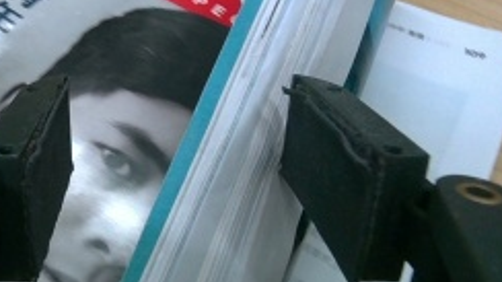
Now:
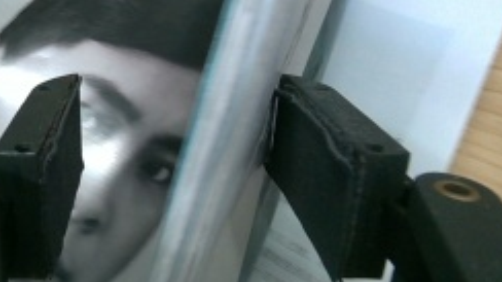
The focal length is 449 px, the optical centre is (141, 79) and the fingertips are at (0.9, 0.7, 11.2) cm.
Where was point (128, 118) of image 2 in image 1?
[160, 167]
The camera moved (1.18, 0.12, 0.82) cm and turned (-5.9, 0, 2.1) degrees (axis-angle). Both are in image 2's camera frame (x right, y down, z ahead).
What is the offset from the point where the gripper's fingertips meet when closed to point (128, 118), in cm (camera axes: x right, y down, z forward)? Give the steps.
In image 1: (160, 167)
Lens distortion: small
Corrected for the turn = (160, 167) rotated by (5.9, 0, -2.1) degrees = (162, 119)
Parallax in x = 162 - 128 = 34 px
Pixels from centre = 162 - 141 = 21 px
Depth = (focal length · move right - pixels from centre · move ahead) / parallax = (449 · 1.18 - 21 · 0.82) / 34 = (529.82 - 17.22) / 34 = 512.6 / 34 = 15.1 cm
Right of the camera = (x - centre x) · depth / focal length = (128 - 141) · 15.1 / 449 = -0.4 cm
Down from the camera = (y - centre y) · depth / focal length = (118 - 79) · 15.1 / 449 = 1.3 cm
From the fingertips = (right, down, depth) - fingertips = (-0.4, 1.3, 15.1) - (0.9, 0.7, 11.2) = (-1.3, 0.6, 3.9) cm
Between the fingers? no
